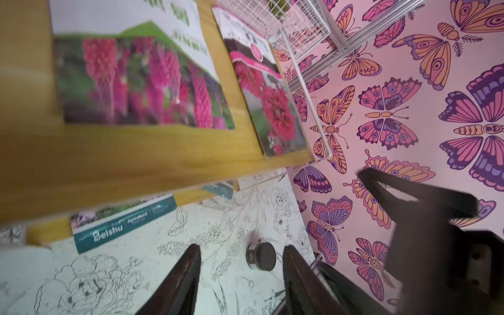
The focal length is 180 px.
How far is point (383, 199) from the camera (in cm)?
17.5
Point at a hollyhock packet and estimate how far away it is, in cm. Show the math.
Location: (270, 102)
Opposite edges: (239, 19), (288, 153)
Apparent span = sqrt((288 - 239)**2 + (153 - 19)**2) = 143 px
Physical span ~ 17.5 cm
Distance = focal length * physical span / apparent span = 180 * 17.5 / 143 = 22.0 cm
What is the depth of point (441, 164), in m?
0.518
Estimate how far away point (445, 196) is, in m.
0.144
